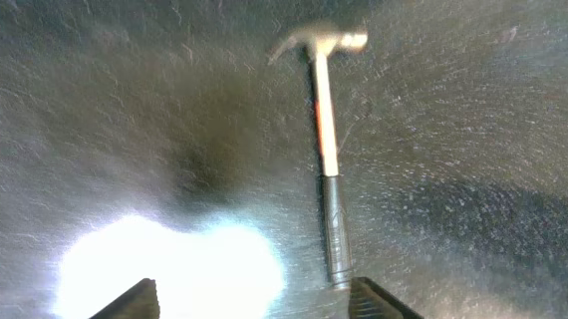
The hammer at x=326, y=150 lies ahead of the gripper tips, along the gripper axis, by 0.142 m.
To center on the hammer at x=326, y=150, the arm must translate right.
